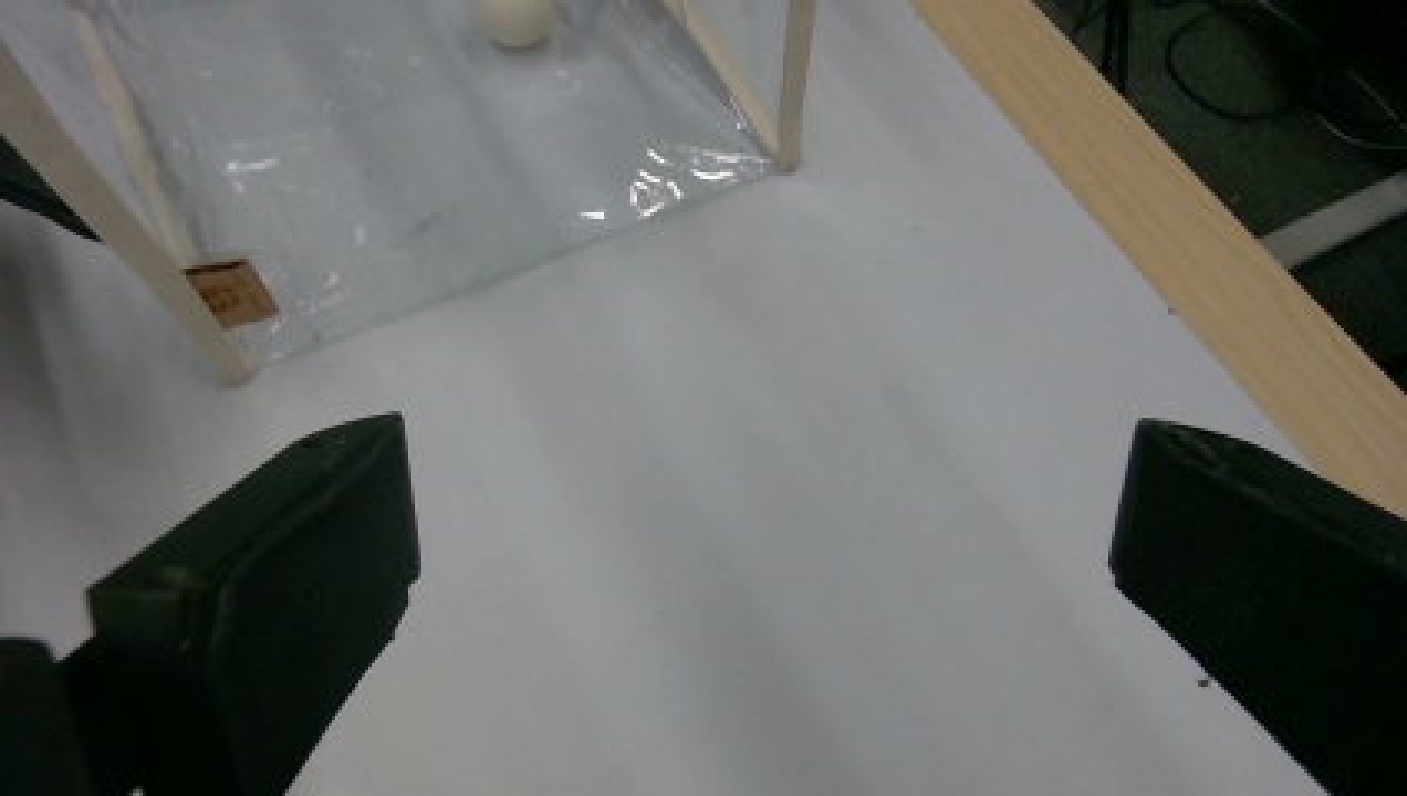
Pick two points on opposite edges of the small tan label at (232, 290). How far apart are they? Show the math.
Actual size ≈ 1.9 cm
Opposite edges: (210, 306), (257, 274)
Size in pixels = sqrt((257 - 210)^2 + (306 - 274)^2) = 57 px
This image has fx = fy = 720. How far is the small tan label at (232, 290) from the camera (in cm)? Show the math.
Distance from the camera = focal length * actual size / size in pixels = 720 * 1.9 / 57 = 24.0 cm
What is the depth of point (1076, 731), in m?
0.245
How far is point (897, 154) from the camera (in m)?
0.343
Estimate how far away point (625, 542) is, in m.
0.254
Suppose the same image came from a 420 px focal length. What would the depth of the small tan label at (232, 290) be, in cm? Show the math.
Distance from the camera = focal length * actual size / size in pixels = 420 * 1.9 / 57 = 14.0 cm
